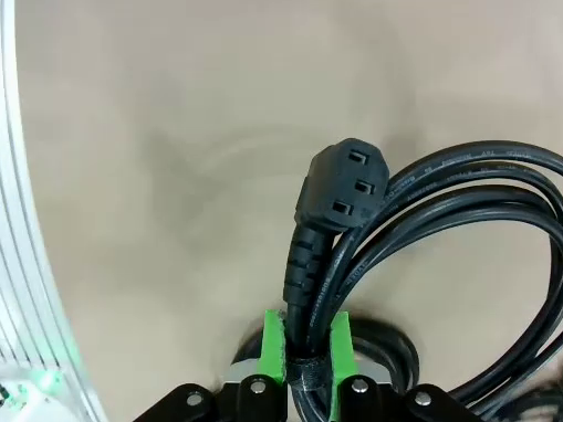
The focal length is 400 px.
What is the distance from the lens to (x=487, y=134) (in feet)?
0.711

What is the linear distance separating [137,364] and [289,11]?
0.903ft

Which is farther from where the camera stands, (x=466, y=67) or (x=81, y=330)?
(x=81, y=330)

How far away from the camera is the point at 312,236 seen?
12.0 cm

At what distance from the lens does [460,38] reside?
0.198 metres

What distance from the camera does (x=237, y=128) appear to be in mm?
223

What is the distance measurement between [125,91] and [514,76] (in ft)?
0.760

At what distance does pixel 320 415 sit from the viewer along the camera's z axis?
0.142 meters

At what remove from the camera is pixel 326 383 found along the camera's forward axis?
13.7 cm

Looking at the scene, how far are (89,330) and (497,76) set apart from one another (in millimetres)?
339

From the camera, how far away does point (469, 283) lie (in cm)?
25.3

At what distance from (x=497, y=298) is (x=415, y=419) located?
0.206m

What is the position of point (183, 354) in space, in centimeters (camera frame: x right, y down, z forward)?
(-7.5, 10.7, 28.3)

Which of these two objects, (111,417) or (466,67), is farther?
(111,417)

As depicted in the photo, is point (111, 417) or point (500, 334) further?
point (111, 417)

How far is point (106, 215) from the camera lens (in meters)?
0.245

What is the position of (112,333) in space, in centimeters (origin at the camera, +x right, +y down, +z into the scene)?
(-13.2, 9.2, 28.0)

